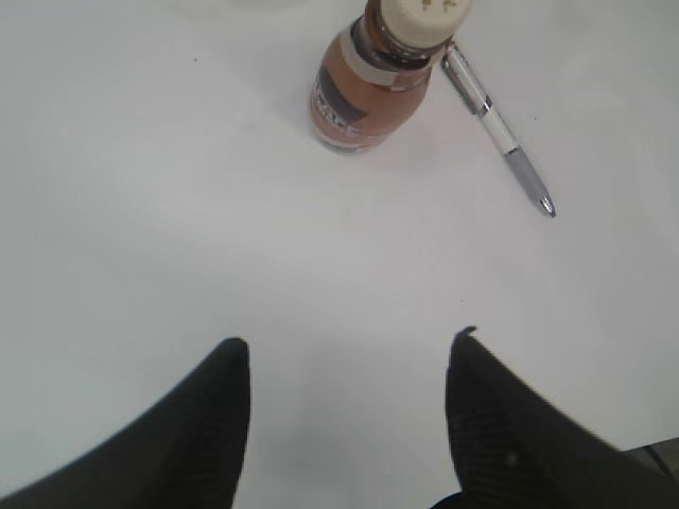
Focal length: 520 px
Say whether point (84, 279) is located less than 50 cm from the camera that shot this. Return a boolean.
True
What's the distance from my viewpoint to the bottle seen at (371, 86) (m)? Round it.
0.24 m.
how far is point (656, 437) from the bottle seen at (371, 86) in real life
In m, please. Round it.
0.34 m.
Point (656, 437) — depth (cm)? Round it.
38 cm.
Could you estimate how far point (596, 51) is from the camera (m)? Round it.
0.38 m.
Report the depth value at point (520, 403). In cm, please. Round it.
9 cm.
